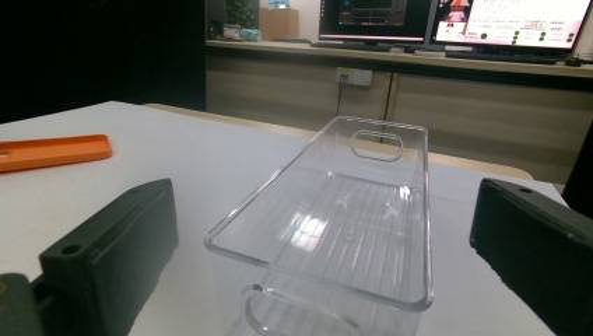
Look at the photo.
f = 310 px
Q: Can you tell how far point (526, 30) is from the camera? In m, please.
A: 1.41 meters
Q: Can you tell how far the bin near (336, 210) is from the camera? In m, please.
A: 0.30 meters
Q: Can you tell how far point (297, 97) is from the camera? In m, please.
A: 1.63 meters
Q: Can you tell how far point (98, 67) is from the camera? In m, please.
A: 1.31 meters
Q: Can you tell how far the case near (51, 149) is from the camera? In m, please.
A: 0.40 meters
